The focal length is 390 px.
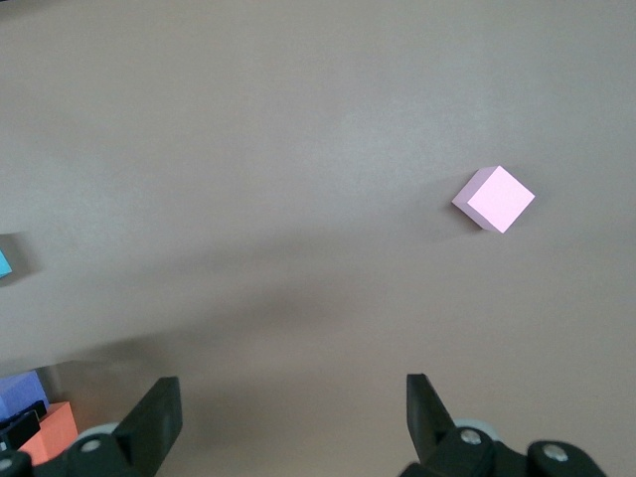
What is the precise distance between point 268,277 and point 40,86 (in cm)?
42.1

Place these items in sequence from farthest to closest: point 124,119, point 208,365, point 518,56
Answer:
point 208,365, point 124,119, point 518,56

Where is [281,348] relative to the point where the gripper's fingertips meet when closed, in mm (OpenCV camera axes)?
(-47, 101, 407)

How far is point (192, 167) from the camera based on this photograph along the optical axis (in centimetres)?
54.3

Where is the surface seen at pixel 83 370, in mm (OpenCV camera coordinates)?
(-365, 201, 588)

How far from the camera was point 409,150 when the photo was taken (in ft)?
1.732

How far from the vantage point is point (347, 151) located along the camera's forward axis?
532 mm

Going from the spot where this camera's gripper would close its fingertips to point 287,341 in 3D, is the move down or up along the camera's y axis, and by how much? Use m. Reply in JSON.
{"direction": "down", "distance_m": 0.090}

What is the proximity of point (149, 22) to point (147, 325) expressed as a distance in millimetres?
430

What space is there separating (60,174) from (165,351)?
0.987 feet

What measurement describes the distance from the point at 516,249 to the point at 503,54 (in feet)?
0.870

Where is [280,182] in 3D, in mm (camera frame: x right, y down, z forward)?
(-56, -81, 541)

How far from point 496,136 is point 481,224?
0.398 ft

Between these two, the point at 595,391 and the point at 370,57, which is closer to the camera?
the point at 370,57

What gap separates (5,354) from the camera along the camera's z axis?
0.588 m

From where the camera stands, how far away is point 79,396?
59.4 cm

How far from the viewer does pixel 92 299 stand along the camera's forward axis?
572 millimetres

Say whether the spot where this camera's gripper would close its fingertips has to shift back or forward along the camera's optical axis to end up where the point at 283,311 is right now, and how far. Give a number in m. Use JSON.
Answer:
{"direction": "forward", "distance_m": 0.400}

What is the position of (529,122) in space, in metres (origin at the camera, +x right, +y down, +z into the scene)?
(0.282, -0.159, 0.516)

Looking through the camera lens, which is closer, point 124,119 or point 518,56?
point 518,56

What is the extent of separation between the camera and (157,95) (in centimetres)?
53.3

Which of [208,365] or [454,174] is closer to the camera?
[454,174]

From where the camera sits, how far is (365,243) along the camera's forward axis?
0.547m

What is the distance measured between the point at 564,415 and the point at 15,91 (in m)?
0.925

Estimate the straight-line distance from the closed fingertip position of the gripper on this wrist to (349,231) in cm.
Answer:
39.2

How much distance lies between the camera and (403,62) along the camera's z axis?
514 mm

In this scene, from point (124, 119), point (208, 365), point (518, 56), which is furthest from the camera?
point (208, 365)
